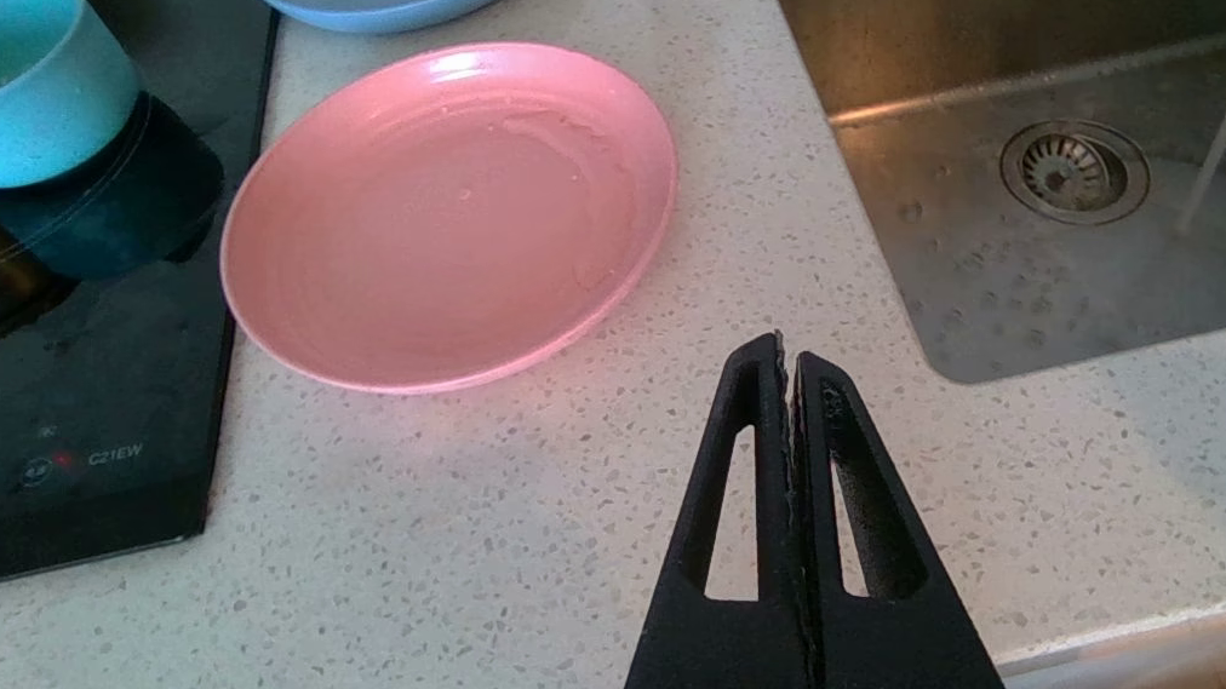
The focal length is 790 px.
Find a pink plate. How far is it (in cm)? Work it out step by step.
Pixel: (456, 202)
Edges: (232, 306), (669, 131)
Apparent size = sqrt((669 - 232)^2 + (306 - 131)^2) = 471 px
Physical size: about 19.8 cm
Depth = focal length * physical size / apparent size = 790 * 19.8 / 471 = 33.2 cm
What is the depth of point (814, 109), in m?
0.388
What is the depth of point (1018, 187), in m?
0.622
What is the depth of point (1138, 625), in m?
0.255
